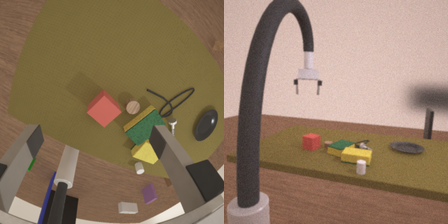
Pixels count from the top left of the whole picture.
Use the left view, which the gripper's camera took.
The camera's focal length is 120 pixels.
depth check: the bolt at pixel (172, 122) beyond the plate at pixel (206, 125)? Return a boolean.
Answer: False
Estimate how far from the lens the sponge at pixel (143, 125) is. Report lengths in centimetres. Digits only.
Answer: 33
Depth to the block at pixel (103, 108), please. Report lengths in centimetres. Digits only.
Answer: 27
Who's closer to the camera, the cylinder at pixel (132, 106) or the point at (190, 27)?
Answer: cylinder at pixel (132, 106)
How far is the point at (189, 117) from me, looking through this camera? Report lengths in centimetres. Digits only.
Answer: 38
In three-dimensional space, how far apart are the sponge at pixel (143, 125) and the plate at pixel (206, 125)? Report lengths in centimetres. Digits only.
Answer: 33
What is the depth value of the point at (153, 78)? Report lengths in centimetres. Digits only.
Answer: 31
Distance from the bolt at pixel (172, 122) to the point at (37, 8)? Report lengths in centimetres. Digits only.
Answer: 155
